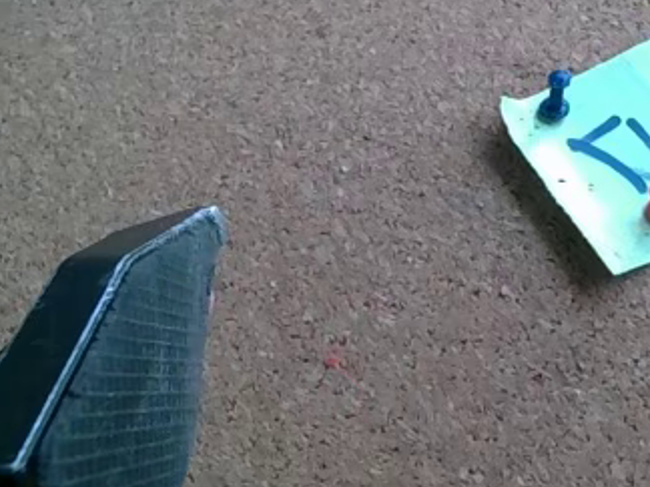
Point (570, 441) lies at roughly 15.7 cm from the camera.
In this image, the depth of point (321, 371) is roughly 17.2 cm.
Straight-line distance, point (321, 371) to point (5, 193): 9.5 cm.
